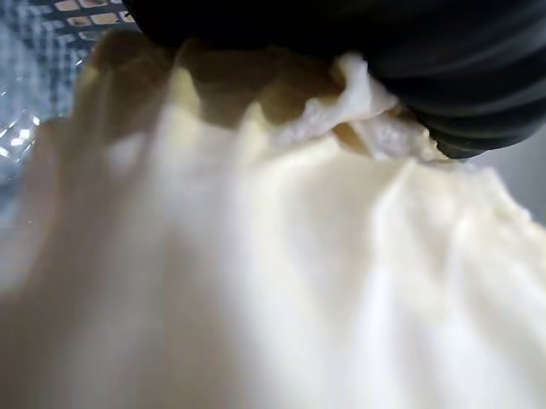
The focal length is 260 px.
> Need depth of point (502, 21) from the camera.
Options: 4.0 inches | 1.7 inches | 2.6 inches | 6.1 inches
4.0 inches
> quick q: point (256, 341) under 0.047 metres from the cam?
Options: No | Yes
No
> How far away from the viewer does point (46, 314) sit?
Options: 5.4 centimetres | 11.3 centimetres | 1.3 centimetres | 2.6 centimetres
11.3 centimetres
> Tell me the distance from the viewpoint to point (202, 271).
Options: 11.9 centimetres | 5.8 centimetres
11.9 centimetres
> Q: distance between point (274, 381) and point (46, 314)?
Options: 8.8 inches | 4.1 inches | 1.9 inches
4.1 inches
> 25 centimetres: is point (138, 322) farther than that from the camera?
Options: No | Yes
No
